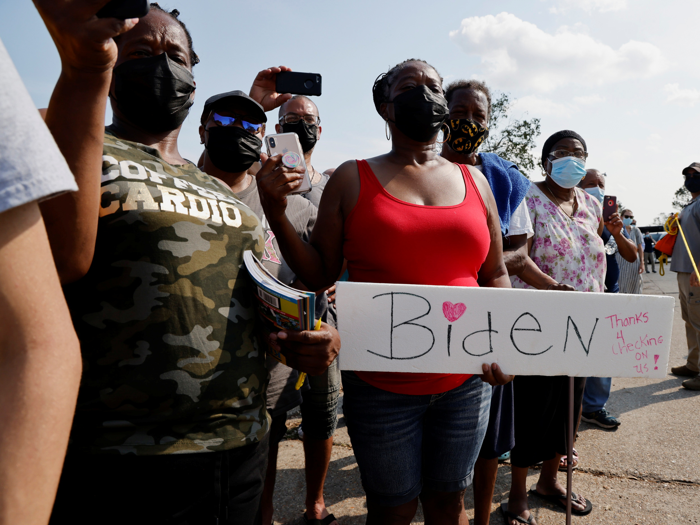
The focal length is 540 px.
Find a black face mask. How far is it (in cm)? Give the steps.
Location: (153, 92)
Edges: (113, 72), (188, 109)
Size in pixels = sqrt((188 - 113)^2 + (109 - 72)^2) = 84 px
Physical size ≈ 16.7 cm
Distance from the camera = focal length * physical size / size in pixels = 540 * 16.7 / 84 = 107.4 cm
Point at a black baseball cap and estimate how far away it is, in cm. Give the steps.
Location: (234, 101)
Edges: (205, 102), (261, 106)
Size in pixels = sqrt((261 - 205)^2 + (106 - 102)^2) = 56 px
Physical size ≈ 15.0 cm
Distance from the camera = focal length * physical size / size in pixels = 540 * 15.0 / 56 = 144.6 cm
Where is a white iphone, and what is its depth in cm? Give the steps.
Location: (289, 156)
Edges: (276, 133), (308, 191)
Size in pixels = sqrt((308 - 276)^2 + (191 - 133)^2) = 66 px
Physical size ≈ 15.4 cm
Distance from the camera = focal length * physical size / size in pixels = 540 * 15.4 / 66 = 126.0 cm
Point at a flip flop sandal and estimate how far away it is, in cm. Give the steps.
Location: (563, 501)
Edges: (531, 491), (592, 509)
Size in pixels = sqrt((592 - 531)^2 + (509 - 491)^2) = 64 px
Physical size ≈ 23.4 cm
Distance from the camera = focal length * physical size / size in pixels = 540 * 23.4 / 64 = 197.4 cm
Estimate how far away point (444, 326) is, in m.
1.21
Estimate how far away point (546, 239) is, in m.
1.92
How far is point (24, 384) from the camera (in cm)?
54.7
